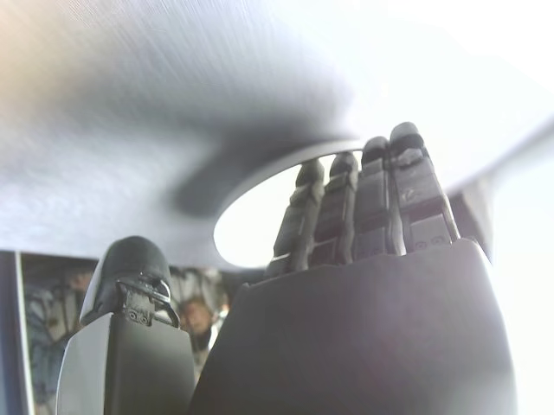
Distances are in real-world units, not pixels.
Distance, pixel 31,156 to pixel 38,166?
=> 1.1 centimeters.
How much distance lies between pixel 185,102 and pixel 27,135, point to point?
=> 7.7 centimeters.
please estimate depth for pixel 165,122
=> 15.4 centimeters.
